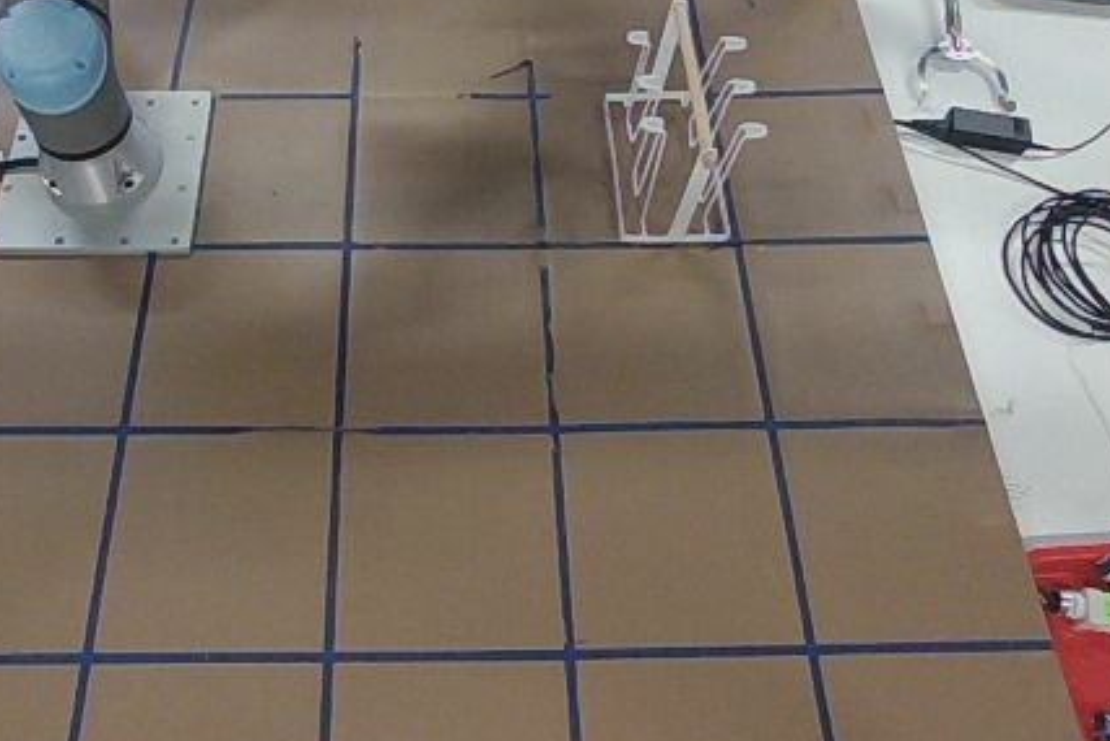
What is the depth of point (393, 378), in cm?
109.6
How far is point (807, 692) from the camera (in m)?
0.926
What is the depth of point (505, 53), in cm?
134.4
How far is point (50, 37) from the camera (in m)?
1.034
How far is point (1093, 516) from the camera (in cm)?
108.7
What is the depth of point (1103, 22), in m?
1.455
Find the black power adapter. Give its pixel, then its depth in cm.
(999, 131), 133.9 cm
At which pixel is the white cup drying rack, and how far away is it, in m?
(674, 162), 1.236 m
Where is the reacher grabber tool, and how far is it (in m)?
(955, 50), 1.417 m
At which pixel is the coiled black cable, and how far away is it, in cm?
(1090, 261), 124.4 cm
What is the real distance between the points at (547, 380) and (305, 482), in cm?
29.2
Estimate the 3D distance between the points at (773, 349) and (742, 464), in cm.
15.0
